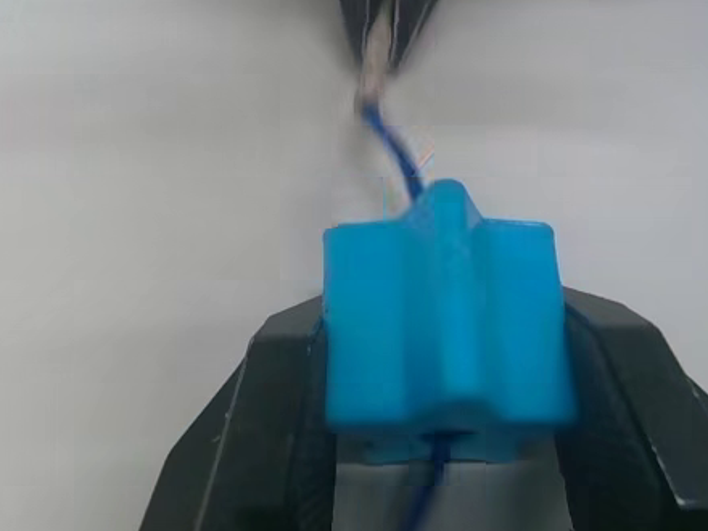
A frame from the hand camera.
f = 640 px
The surface at (646, 338) is how far from the surface at (444, 209)? Use cm. Number only.
3.0
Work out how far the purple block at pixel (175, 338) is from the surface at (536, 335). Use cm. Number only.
No purple block in view.
Say the depth of the surface at (227, 485). Use cm. Number only.
6.1
What depth does the camera see the blue block at pixel (446, 322) at? Use cm. Number only.
7.4
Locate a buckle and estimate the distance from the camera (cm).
Buckle not found.
